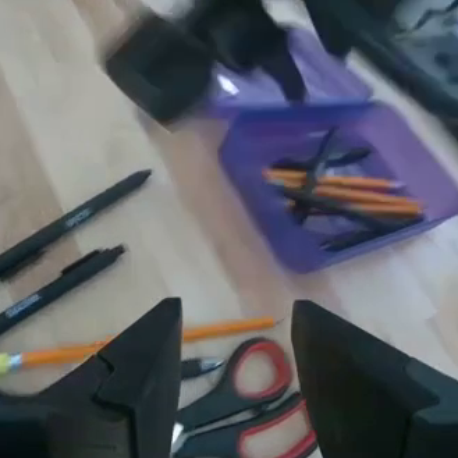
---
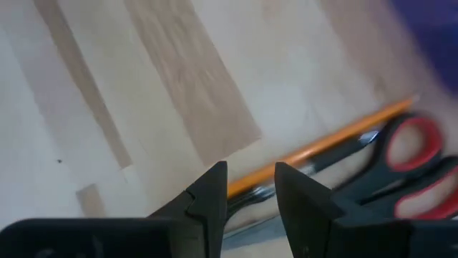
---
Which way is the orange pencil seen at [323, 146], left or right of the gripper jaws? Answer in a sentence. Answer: In this image, the orange pencil seen at [323, 146] sits on the gripper's right.
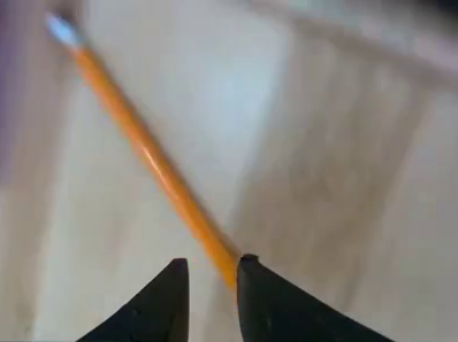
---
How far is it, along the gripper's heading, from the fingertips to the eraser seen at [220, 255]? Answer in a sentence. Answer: The fingertips would come level with the eraser seen at [220, 255] after a forward move of 37 mm.
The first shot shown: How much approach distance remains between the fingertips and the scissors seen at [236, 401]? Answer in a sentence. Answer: The approach-axis offset between the TCP and the scissors seen at [236, 401] is 114 mm.
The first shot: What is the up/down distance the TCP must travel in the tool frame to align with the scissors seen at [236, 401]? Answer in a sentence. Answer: The end-effector-frame vertical offset from the gripper line to the scissors seen at [236, 401] comes out to 122 mm down.
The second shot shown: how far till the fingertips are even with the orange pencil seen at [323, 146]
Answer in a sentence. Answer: Moving straight along its axis, the tool tip reaches the level of the orange pencil seen at [323, 146] after 51 mm.
